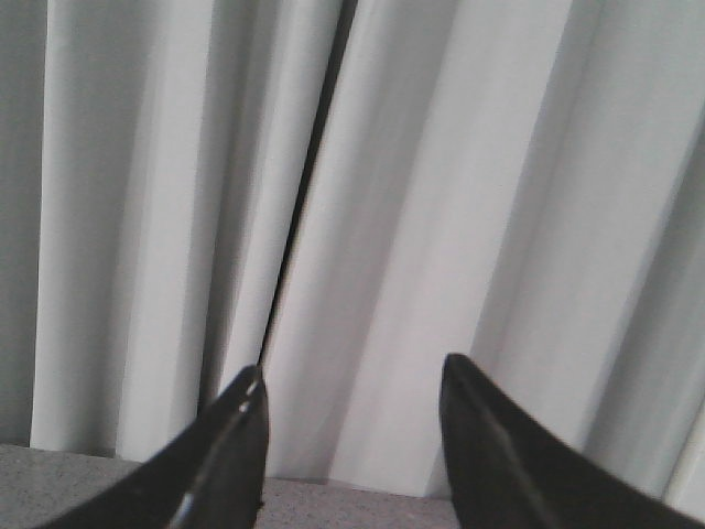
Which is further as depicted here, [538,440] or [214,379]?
[214,379]

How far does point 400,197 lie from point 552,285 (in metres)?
0.206

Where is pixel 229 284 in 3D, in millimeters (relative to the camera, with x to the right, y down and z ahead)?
(-133, 37, 604)

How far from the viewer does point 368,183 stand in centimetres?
57.3

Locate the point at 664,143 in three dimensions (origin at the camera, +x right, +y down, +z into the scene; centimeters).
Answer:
(32.2, -11.0, 55.8)

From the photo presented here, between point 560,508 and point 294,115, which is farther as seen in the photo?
point 294,115

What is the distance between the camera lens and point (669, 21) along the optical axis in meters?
0.537

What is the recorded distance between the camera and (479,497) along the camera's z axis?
0.086m

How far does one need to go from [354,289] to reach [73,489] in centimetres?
37.0

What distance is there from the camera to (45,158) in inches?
20.68

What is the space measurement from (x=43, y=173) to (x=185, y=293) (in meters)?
0.177

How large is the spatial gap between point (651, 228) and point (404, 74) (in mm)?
306

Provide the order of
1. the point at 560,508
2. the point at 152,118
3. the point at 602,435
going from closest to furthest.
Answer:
1. the point at 560,508
2. the point at 152,118
3. the point at 602,435

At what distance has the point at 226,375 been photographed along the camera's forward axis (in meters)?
0.611

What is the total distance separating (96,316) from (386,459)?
38.6 centimetres

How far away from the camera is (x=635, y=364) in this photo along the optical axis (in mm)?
666

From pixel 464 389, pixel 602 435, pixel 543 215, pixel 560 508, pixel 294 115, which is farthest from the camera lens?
pixel 602 435

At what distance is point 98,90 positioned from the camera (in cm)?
53.5

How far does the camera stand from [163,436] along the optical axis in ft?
2.055

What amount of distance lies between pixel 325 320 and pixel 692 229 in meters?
0.419

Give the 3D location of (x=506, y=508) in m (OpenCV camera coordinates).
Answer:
(0.021, 0.034, 0.072)

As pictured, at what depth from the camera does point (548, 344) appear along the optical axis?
0.645 m

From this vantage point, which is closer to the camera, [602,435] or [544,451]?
[544,451]
